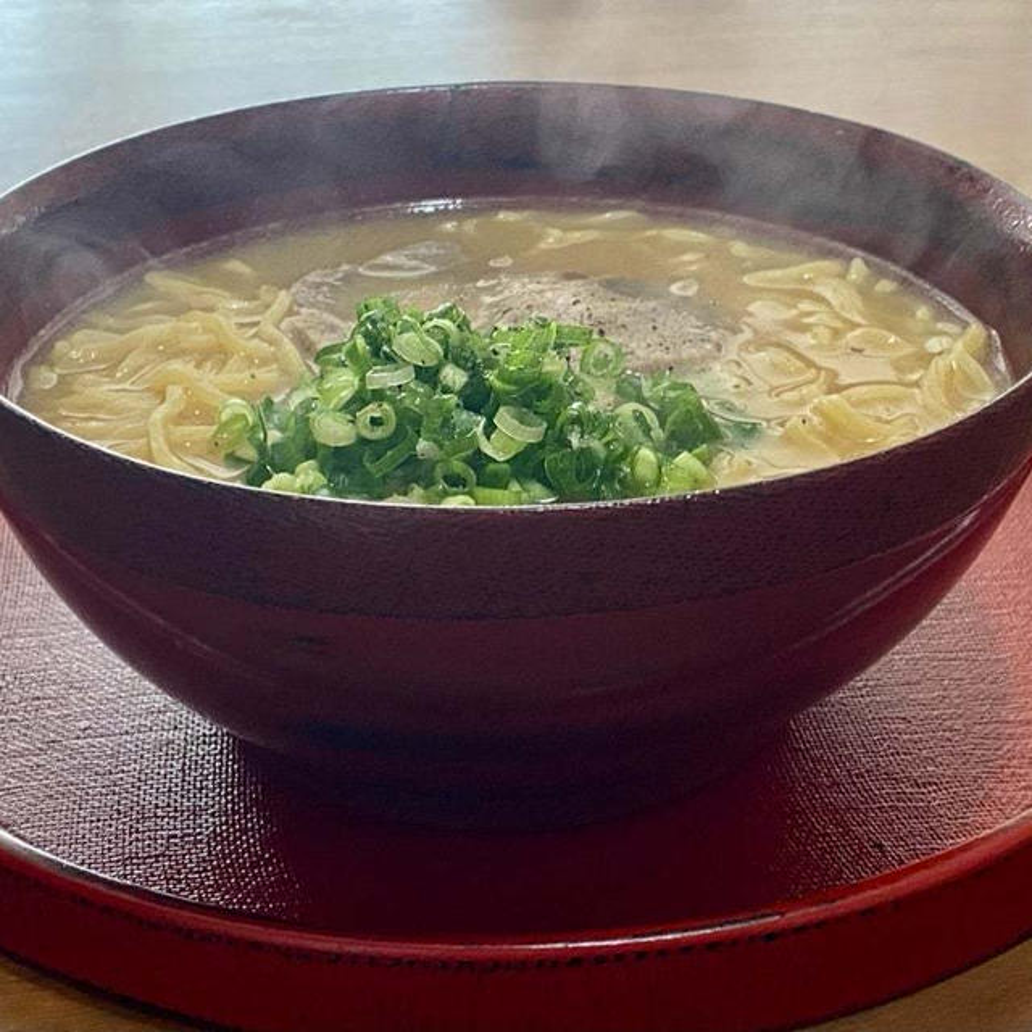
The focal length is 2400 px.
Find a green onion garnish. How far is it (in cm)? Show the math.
Location: (476, 418)
Edges: (220, 413), (757, 428)
Apparent size = sqrt((757 - 220)**2 + (428 - 413)**2) = 537 px
Physical size ~ 8.7 cm
Depth = focal length * physical size / apparent size = 2400 * 8.7 / 537 = 38.9 cm
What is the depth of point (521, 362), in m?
0.392
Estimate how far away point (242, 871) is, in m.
0.370
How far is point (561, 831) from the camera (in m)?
0.375
